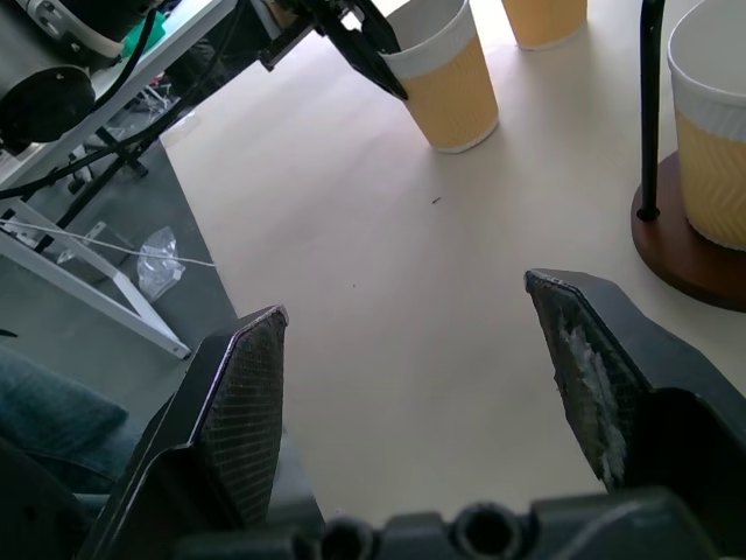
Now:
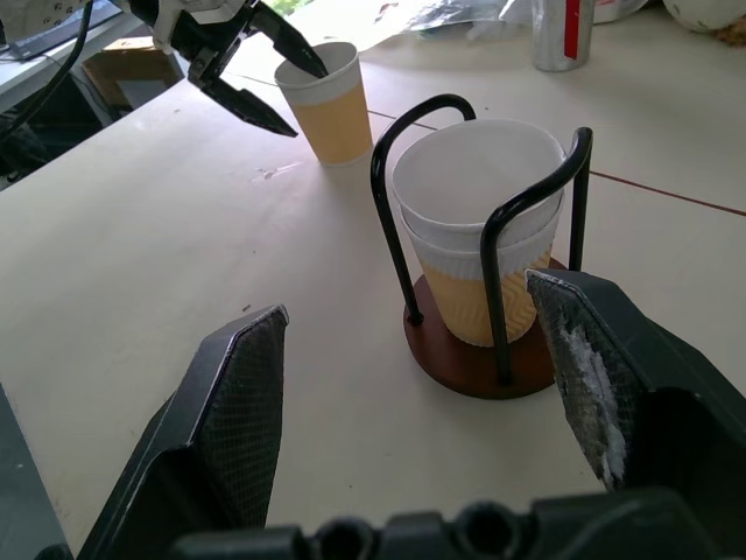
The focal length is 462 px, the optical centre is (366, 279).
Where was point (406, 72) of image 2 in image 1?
out of view
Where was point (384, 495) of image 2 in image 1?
hidden
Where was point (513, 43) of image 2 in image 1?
out of view
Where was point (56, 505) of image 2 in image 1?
hidden
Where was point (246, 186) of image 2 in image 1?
hidden
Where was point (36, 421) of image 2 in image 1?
hidden
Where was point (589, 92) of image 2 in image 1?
out of view
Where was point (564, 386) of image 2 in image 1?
on the gripper
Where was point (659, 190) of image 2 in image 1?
out of view
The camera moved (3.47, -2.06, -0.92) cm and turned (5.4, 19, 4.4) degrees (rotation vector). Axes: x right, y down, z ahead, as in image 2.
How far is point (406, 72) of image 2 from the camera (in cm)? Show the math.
Same point in image 1: out of view, so can't triangulate
Estimated depth ≈ 48.1 cm
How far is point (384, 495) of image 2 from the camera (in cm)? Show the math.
Same point in image 1: hidden, so can't triangulate
Estimated depth ≈ 20.6 cm
